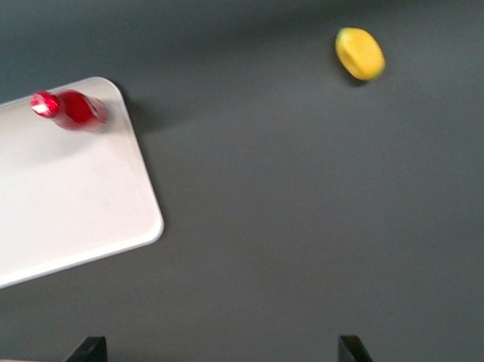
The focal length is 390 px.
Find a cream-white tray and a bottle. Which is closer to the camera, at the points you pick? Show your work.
Cream-white tray: at (21, 198), depth ~ 61.4 cm
Bottle: at (69, 109), depth ~ 45.0 cm
Depths: 45.0 < 61.4
Answer: bottle
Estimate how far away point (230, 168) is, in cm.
62.9
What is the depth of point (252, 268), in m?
0.66
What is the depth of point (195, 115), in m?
0.61
